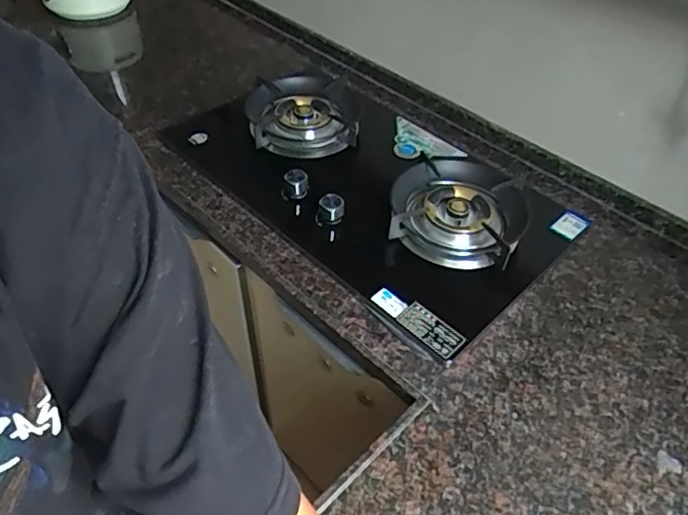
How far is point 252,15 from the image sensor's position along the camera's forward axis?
1470mm

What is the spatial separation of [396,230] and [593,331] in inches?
13.54

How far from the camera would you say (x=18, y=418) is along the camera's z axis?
0.758 feet

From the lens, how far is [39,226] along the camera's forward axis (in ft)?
0.659

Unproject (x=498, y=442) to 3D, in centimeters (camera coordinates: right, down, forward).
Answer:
(20.0, 23.9, 68.4)

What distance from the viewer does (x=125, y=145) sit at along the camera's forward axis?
0.242 m

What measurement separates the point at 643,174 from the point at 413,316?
2.120ft

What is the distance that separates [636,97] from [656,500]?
60.0cm

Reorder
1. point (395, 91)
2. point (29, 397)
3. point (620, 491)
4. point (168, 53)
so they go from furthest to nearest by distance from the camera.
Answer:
point (168, 53)
point (395, 91)
point (620, 491)
point (29, 397)

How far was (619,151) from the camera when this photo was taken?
1046mm

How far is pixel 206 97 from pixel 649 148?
102.8cm

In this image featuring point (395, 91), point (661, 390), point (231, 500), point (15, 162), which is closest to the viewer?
point (15, 162)

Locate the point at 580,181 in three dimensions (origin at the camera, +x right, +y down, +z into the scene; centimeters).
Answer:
(45.0, -14.4, 101.3)

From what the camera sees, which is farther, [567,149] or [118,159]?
[567,149]

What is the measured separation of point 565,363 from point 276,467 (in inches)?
23.93

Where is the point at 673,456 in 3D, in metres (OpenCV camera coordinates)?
(0.422, 0.255, 0.675)

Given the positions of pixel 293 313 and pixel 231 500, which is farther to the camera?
pixel 293 313

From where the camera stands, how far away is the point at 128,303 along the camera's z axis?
23.3cm

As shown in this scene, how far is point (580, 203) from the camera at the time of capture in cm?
104.1

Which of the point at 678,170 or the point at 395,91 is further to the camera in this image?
the point at 395,91

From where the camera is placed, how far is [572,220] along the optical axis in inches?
36.86

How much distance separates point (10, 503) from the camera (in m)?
0.239

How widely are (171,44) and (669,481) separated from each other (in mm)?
1421
